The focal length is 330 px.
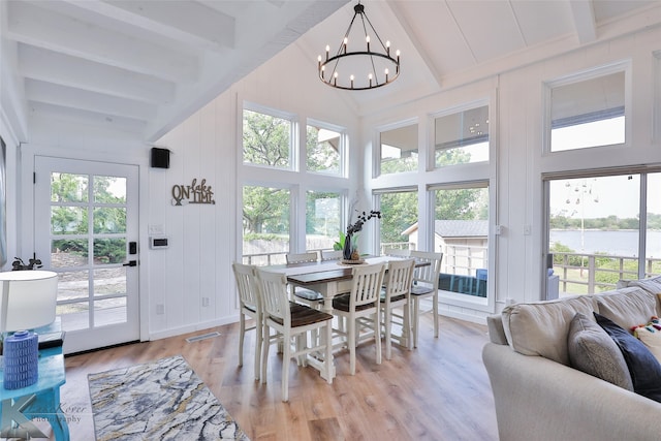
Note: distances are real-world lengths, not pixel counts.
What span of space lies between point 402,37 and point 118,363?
485 centimetres

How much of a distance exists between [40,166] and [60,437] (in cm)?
259

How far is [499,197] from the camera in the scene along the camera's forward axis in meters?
4.06

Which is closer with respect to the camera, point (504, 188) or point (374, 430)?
point (374, 430)

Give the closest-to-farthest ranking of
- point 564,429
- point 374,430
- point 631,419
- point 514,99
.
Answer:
point 631,419 → point 564,429 → point 374,430 → point 514,99

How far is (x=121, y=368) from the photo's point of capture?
2.92 meters

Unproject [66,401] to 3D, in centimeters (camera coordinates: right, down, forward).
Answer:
(-190, 130, 238)

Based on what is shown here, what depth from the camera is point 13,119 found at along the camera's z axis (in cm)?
233

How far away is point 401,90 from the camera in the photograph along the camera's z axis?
496 centimetres

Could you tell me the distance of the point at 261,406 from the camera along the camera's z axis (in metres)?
2.35

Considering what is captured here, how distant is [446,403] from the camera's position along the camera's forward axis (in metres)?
2.40

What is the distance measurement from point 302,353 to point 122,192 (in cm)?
256

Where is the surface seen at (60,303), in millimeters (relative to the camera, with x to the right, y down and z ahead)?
(-2550, 780, 3109)

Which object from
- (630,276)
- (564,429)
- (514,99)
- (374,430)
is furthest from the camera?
(514,99)

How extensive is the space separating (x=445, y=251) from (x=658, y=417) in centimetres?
361

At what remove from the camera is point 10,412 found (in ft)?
4.95

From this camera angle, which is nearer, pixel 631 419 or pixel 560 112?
pixel 631 419

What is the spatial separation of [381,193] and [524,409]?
414 cm

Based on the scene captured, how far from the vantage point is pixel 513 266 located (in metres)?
3.94

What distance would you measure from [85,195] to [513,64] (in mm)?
4901

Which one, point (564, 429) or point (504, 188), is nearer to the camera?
point (564, 429)

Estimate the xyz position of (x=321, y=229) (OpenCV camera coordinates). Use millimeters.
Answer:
(-141, 150, 5301)

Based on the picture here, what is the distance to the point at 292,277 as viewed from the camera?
9.13 feet
